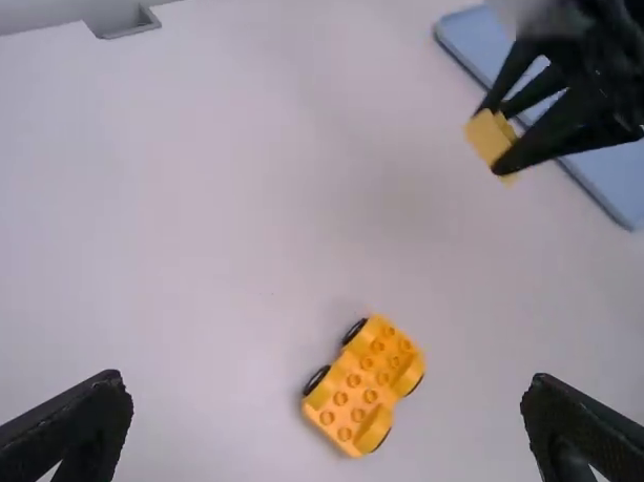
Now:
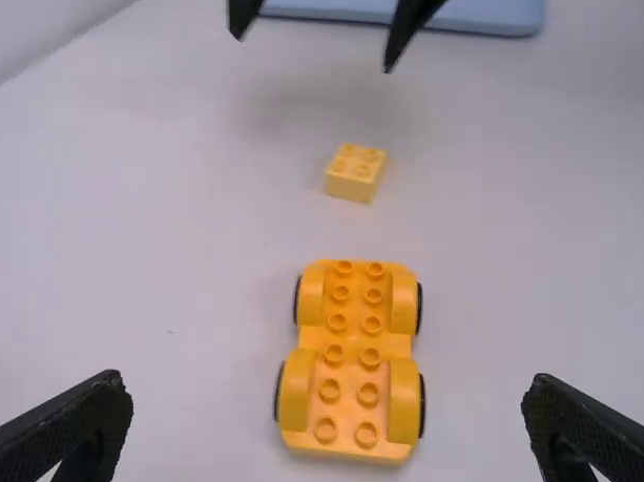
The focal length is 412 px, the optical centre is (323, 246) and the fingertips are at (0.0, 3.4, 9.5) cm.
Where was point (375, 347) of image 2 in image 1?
[377, 391]
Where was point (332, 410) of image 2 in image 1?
[336, 409]
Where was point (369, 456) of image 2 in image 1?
[338, 443]
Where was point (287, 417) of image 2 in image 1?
[313, 398]
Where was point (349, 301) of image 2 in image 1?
[380, 355]
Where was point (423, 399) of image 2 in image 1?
[384, 437]
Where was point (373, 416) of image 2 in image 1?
[353, 427]
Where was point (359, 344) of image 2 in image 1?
[370, 383]
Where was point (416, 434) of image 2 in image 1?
[369, 450]
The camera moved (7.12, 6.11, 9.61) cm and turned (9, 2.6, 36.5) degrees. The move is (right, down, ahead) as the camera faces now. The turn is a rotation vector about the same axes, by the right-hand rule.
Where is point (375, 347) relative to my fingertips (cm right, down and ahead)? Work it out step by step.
Same point in image 1: (377, 391)
Lens distortion: small
Corrected for the turn = (377, 391) rotated by (-9, -2.6, -36.5) degrees = (462, 402)
Disparity in x = 462 − 375 = 87 px
Pixels from centre = 462 − 323 = 139 px
Depth = (focal length × move right − pixels from centre × move ahead) / disparity = (412 × 7.12 − 139 × 9.61) / 87 = (2933.44 − 1335.79) / 87 = 1597.65 / 87 = 18.4 cm
Right of the camera = (x − centre x) × depth / focal length = (375 − 323) × 18.4 / 412 = 2.3 cm
Down from the camera = (y − centre y) × depth / focal length = (347 − 246) × 18.4 / 412 = 4.5 cm
Offset = (right, down, depth) − fingertips = (2.3, 4.5, 18.4) − (0.0, 3.4, 9.5) = (2.3, 1.1, 8.9) cm
Would the fingertips close on that exact spot? no
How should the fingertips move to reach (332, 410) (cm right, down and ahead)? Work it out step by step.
Same point in image 1: (336, 409)
Lens distortion: small
Corrected for the turn = (336, 409) rotated by (-9, -2.6, -36.5) degrees = (440, 446)
Disparity in x = 440 − 332 = 108 px
Pixels from centre = 440 − 323 = 117 px
Depth = (focal length × move right − pixels from centre × move ahead) / disparity = (412 × 7.12 − 117 × 9.61) / 108 = (2933.44 − 1124.37) / 108 = 1809.07 / 108 = 16.8 cm
Right of the camera = (x − centre x) × depth / focal length = (332 − 323) × 16.8 / 412 = 0.4 cm
Down from the camera = (y − centre y) × depth / focal length = (410 − 246) × 16.8 / 412 = 6.7 cm
Offset = (right, down, depth) − fingertips = (0.4, 6.7, 16.8) − (0.0, 3.4, 9.5) = (0.4, 3.3, 7.3) cm
Would the fingertips close on that exact spot? no
